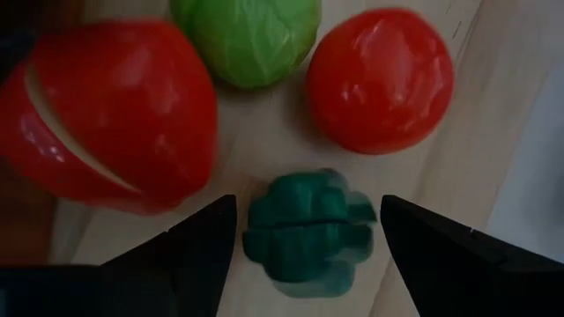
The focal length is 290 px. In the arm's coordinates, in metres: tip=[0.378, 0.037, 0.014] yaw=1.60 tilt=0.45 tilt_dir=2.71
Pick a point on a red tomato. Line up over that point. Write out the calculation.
Red tomato: pixel (381, 79)
Spot straight below the gripper: (310, 211)
Offset right in the picture ≈ 0.018 m
Offset up in the picture ≈ 0.045 m
Picture right, in the arm's axes = (cos(yaw), sin(yaw)) = (cos(1.60), sin(1.60)) = (-0.029, 1.000)
Picture up, in the arm's axes = (-sin(yaw), cos(yaw)) = (-1.000, -0.029)
Move = offset right * picture right + offset up * picture up = 0.018 * (-0.029, 1.000) + 0.045 * (-1.000, -0.029) = (-0.046, 0.017) m
New position = tip + move = (0.378, 0.037) + (-0.046, 0.017) = (0.332, 0.054) m
Length of the move = sqrt((-0.046)^2 + 0.017^2) = 0.049 m
Already lined up (within 0.02 m)? 0.049 >= 0.02, so no
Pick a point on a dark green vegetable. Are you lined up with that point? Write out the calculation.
Dark green vegetable: pixel (308, 231)
Spot straight below the gripper: (310, 211)
Offset right in the picture ≈ -0.006 m
Offset up in the picture ≈ -0.004 m
Picture right, in the arm's axes = (cos(yaw), sin(yaw)) = (cos(1.60), sin(1.60)) = (-0.029, 1.000)
Picture up, in the arm's axes = (-sin(yaw), cos(yaw)) = (-1.000, -0.029)
Move = offset right * picture right + offset up * picture up = -0.006 * (-0.029, 1.000) + (-0.004) * (-1.000, -0.029) = (0.004, -0.006) m
New position = tip + move = (0.378, 0.037) + (0.004, -0.006) = (0.382, 0.031) m
Length of the move = sqrt(0.004^2 + (-0.006)^2) = 0.007 m
Lined up (within 0.02 m)? 0.007 < 0.02, so yes
